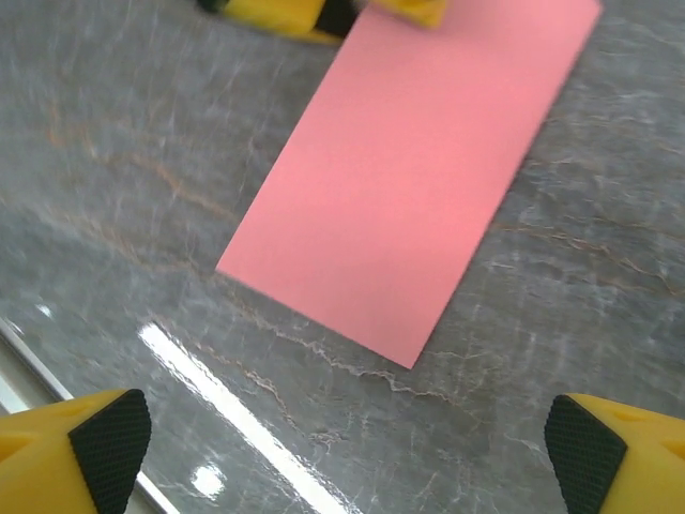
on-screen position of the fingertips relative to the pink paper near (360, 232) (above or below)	below
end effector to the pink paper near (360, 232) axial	10.5 cm
